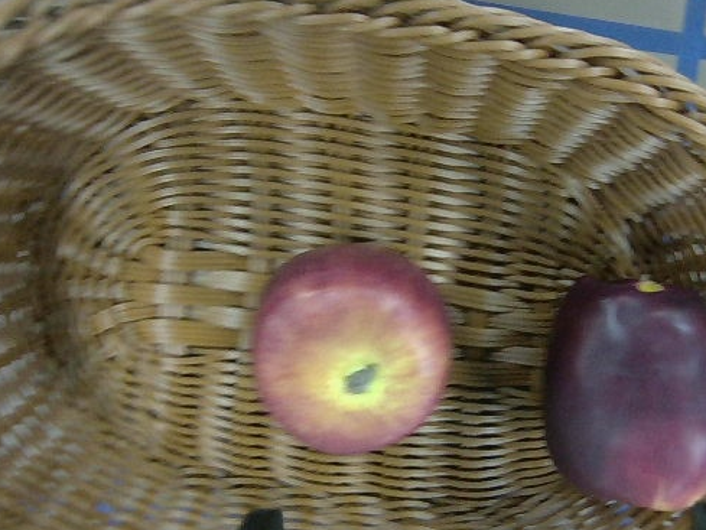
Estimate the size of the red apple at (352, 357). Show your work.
True span ≈ 7.2 cm
Endpoints: (352, 244), (352, 452)
Apparent span = 452 − 244 = 208 px
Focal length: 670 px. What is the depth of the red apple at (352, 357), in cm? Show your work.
Depth = focal length × true span ÷ apparent span = 670 × 7.2 ÷ 208 = 23.2 cm
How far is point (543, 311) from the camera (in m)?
0.29
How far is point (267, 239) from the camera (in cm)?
27.0
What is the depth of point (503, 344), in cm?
28.8
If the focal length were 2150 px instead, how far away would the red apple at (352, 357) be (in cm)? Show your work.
Depth = focal length × true span ÷ apparent span = 2150 × 7.2 ÷ 208 = 74.4 cm
